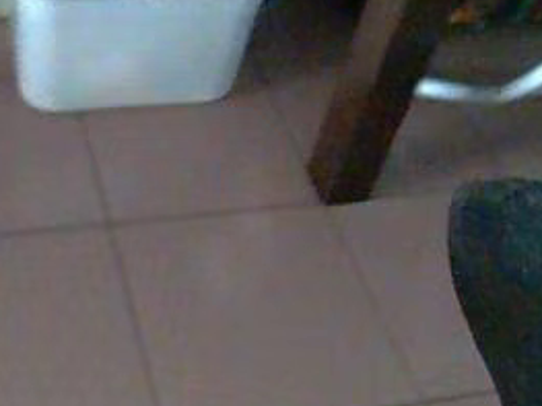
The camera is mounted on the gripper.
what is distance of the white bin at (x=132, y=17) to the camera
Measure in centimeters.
92.7
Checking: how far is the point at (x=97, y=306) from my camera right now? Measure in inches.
34.0
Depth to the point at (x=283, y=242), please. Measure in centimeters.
96.8
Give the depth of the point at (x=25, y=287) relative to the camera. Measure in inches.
33.6
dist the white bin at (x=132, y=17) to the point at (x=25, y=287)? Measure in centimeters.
32.4
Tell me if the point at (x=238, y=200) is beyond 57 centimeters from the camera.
Yes.
